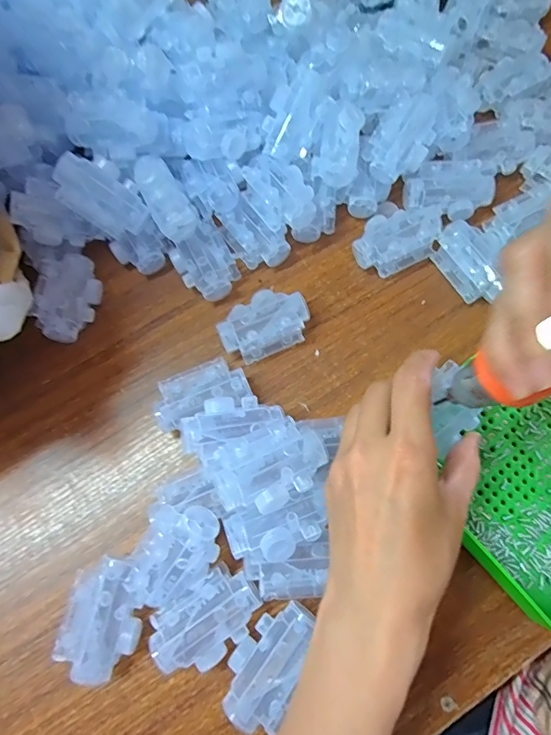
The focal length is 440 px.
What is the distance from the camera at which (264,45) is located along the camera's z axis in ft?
1.24

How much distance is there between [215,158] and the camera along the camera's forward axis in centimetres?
34.4

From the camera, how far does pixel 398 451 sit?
0.696ft

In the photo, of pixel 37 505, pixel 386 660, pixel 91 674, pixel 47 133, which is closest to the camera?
pixel 386 660

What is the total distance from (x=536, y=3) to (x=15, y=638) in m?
0.69

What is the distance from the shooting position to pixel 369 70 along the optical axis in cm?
36.2

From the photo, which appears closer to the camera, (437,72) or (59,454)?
(59,454)

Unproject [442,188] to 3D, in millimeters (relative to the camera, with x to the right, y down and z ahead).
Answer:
(137, -147, 360)

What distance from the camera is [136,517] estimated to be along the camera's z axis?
12.40 inches

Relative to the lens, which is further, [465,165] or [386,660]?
[465,165]

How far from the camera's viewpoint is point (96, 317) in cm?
36.5

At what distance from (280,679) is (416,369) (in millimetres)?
197

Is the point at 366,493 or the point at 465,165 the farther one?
the point at 465,165

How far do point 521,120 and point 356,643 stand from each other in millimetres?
420

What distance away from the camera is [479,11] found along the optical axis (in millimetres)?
415

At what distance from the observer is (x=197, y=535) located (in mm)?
259

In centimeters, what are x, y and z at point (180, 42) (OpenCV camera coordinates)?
(-7.2, -24.4, 33.0)

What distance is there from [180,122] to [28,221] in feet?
0.47

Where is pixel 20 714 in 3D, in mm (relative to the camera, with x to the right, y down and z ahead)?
(-162, 220, 278)

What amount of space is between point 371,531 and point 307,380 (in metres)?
0.15

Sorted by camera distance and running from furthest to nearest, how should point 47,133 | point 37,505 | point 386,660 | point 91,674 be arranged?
point 47,133
point 37,505
point 91,674
point 386,660

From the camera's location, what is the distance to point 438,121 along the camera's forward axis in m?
0.36

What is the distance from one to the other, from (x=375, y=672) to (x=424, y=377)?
0.460 feet
